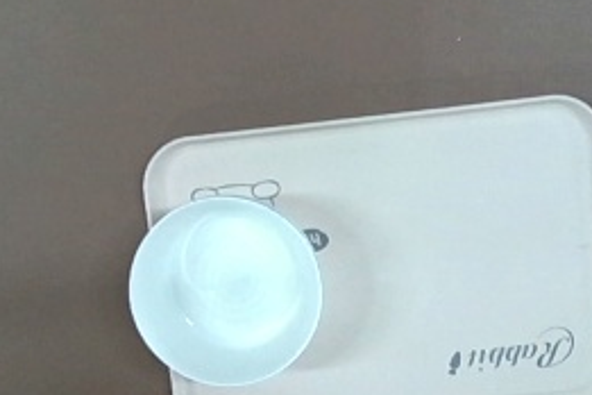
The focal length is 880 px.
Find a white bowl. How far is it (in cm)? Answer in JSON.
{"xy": [223, 273], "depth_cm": 57.9}
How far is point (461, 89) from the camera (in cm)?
57.5
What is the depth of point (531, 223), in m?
0.585
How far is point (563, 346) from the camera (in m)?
0.596
